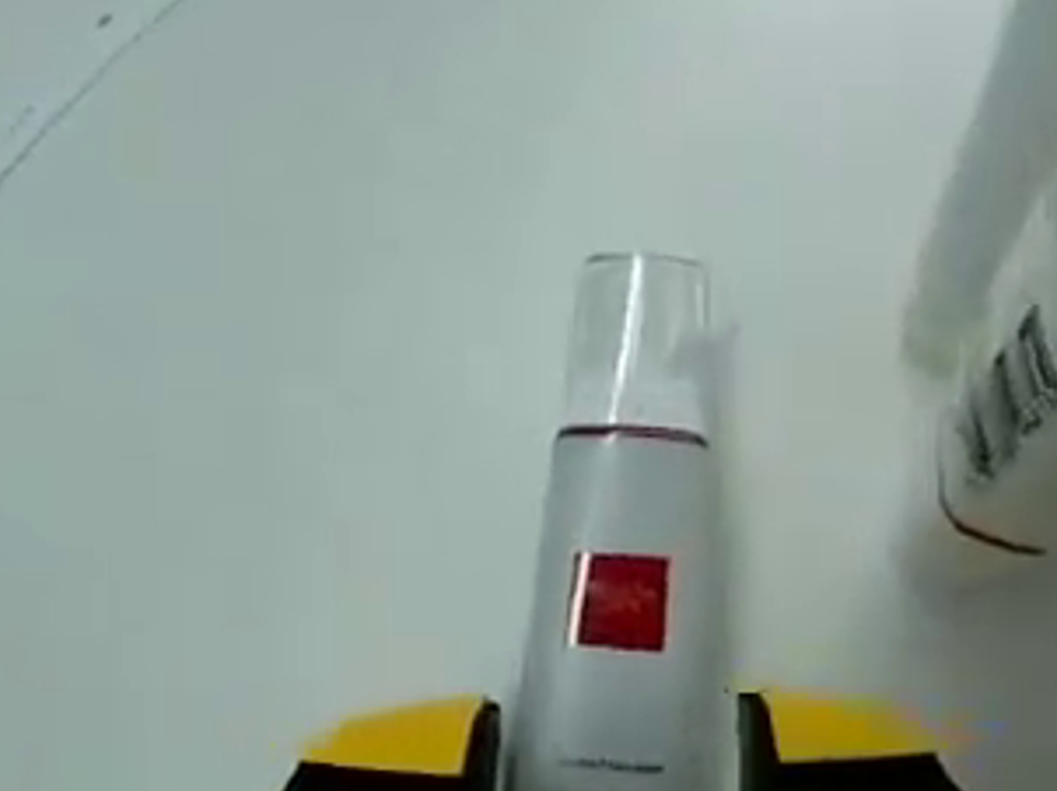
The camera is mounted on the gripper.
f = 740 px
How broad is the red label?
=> 1.5 cm.
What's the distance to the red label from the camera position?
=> 11.1 cm.
